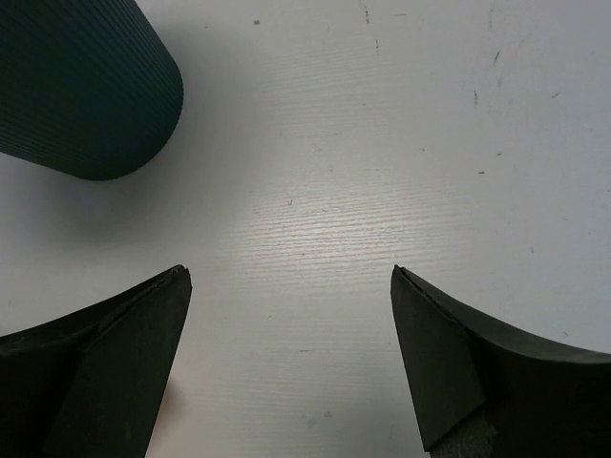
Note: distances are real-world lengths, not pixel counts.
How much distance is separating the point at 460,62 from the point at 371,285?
21.6 cm

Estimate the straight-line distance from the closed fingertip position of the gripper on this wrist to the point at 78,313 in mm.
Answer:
75

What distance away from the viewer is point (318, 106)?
349 millimetres

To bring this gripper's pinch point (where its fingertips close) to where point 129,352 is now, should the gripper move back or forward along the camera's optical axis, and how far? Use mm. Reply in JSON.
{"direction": "back", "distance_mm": 51}

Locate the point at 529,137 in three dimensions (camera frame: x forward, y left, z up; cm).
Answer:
(31.0, -18.7, 8.1)

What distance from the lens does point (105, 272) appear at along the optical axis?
0.354 m

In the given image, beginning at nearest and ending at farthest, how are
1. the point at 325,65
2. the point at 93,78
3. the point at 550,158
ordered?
1. the point at 93,78
2. the point at 550,158
3. the point at 325,65

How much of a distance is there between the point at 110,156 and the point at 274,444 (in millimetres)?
284

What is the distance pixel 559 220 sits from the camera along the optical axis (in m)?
0.293

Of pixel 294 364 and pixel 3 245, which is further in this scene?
pixel 3 245

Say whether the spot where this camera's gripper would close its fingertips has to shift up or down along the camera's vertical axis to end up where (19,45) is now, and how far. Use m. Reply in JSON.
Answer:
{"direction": "up", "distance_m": 0.121}

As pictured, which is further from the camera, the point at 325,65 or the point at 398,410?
the point at 325,65

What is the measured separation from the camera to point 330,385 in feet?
0.981

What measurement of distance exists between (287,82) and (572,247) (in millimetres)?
283

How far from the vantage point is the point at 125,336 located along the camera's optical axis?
96 millimetres

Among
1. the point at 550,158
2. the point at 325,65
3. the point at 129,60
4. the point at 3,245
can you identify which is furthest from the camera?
the point at 3,245

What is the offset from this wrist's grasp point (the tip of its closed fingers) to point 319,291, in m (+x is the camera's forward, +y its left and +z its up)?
(0.166, -0.018, -0.031)

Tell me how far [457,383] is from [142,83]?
30.9 cm

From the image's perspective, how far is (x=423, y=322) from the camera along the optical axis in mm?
111

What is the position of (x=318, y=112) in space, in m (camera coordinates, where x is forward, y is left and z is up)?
(0.348, -0.012, 0.114)

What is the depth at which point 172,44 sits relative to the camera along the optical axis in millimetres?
391

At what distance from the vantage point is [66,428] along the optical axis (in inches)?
2.90

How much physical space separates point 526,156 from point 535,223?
5.7 centimetres

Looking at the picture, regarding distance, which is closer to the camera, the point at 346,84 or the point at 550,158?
the point at 550,158

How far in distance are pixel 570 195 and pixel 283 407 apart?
0.287m

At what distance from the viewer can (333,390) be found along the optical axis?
0.978ft

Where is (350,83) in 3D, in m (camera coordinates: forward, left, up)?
(0.348, -0.042, 0.141)
